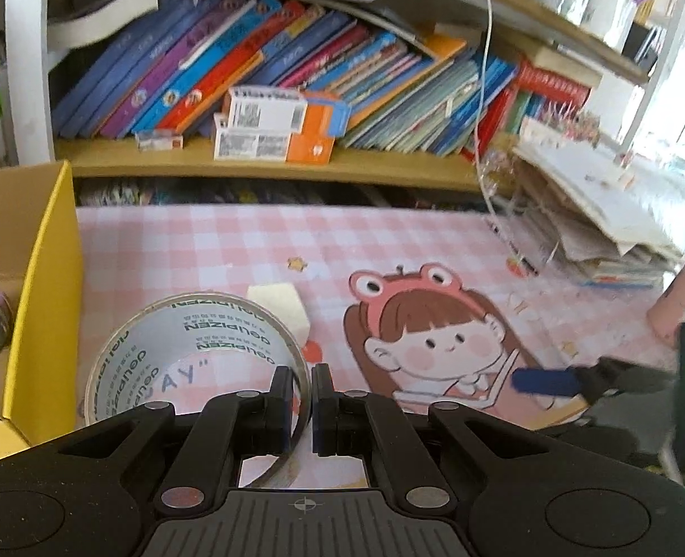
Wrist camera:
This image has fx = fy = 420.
1. Is it the case that the spot at [461, 322] lies farther from the camera than the spot at [466, 84]?
no
2. Camera distance of the spot at [183, 321]?
15.2 cm
3. How far is the spot at [4, 182] from me, looking through this camera?
23.5 cm
